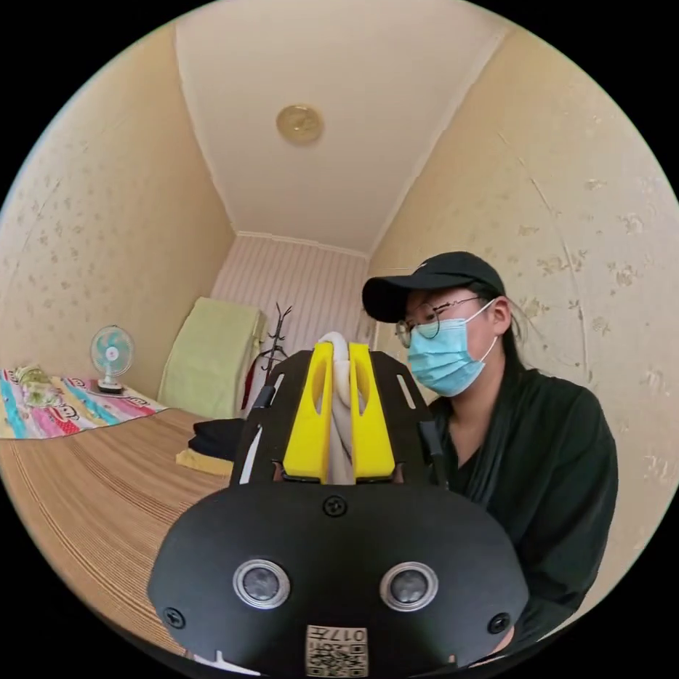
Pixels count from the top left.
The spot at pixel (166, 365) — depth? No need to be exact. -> The distance between the lens and the spot at pixel (166, 365) is 2.0m.
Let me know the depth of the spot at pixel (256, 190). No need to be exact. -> In this image, the depth of the spot at pixel (256, 190) is roughly 2.2m.
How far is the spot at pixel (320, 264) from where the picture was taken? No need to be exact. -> The spot at pixel (320, 264) is at a depth of 3.1m.
